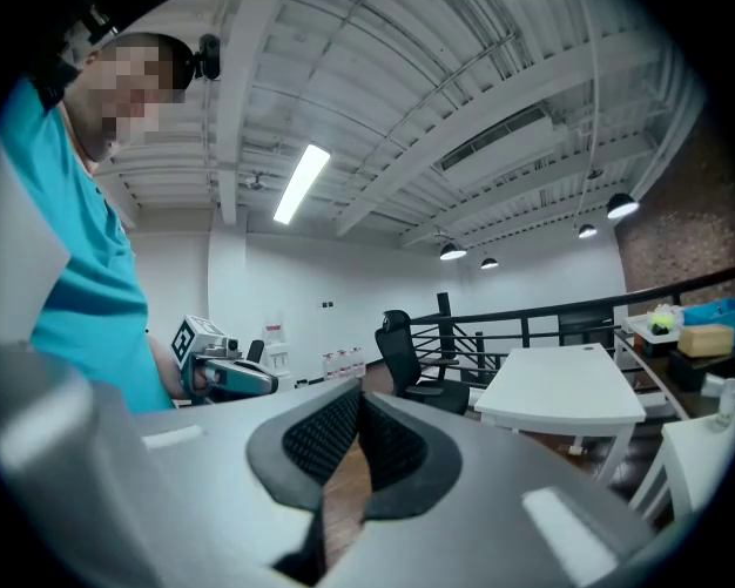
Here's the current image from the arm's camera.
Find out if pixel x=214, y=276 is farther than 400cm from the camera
no
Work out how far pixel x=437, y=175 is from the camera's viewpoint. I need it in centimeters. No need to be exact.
~237cm
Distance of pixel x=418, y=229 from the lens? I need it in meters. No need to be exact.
~3.97m
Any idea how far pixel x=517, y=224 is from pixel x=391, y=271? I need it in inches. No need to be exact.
~128in
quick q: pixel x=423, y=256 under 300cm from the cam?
no
